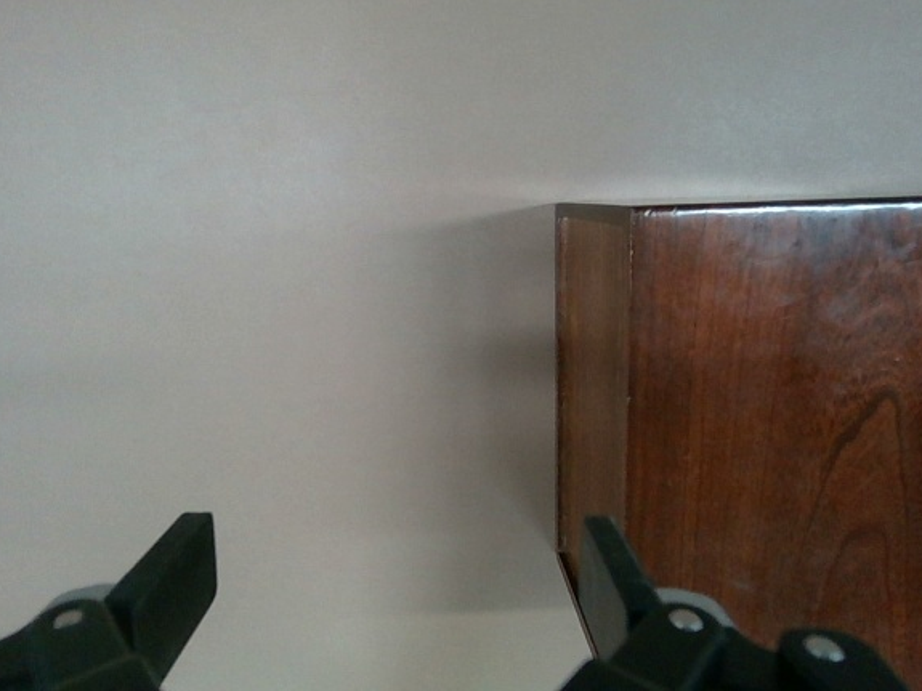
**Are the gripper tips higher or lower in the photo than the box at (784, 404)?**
lower

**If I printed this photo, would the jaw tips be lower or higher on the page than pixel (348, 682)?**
higher

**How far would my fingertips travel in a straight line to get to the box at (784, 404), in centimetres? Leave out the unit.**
30.5

